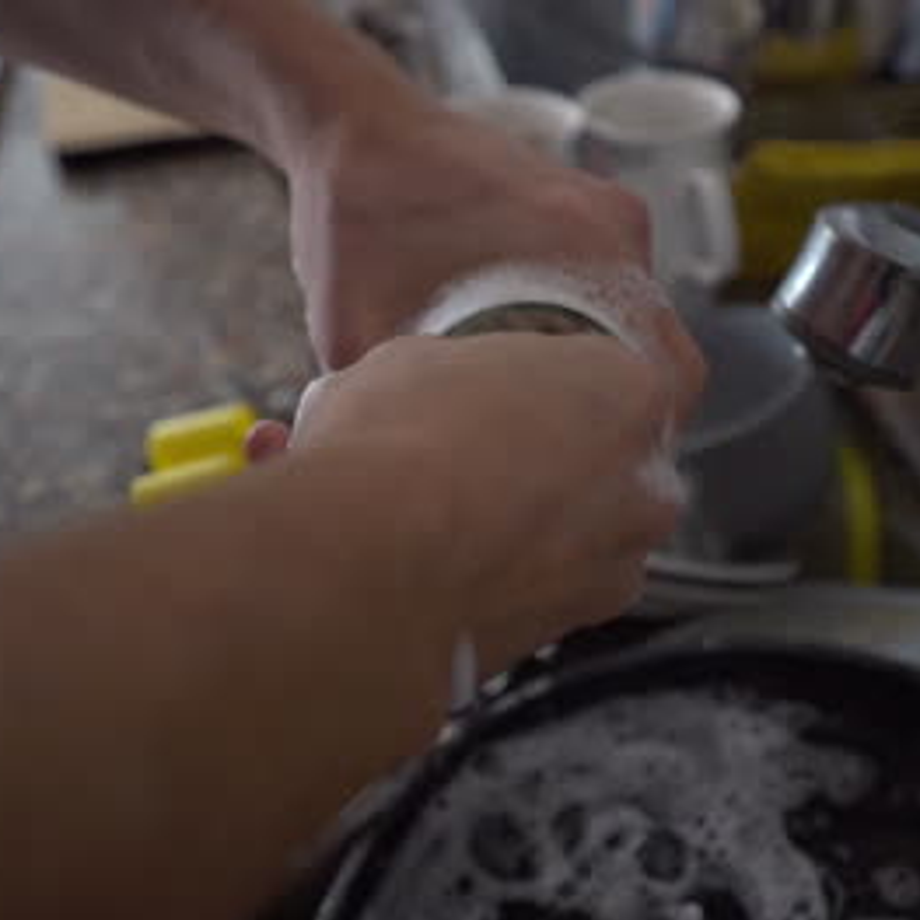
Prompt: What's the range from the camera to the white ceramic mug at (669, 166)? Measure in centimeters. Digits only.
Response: 68.8

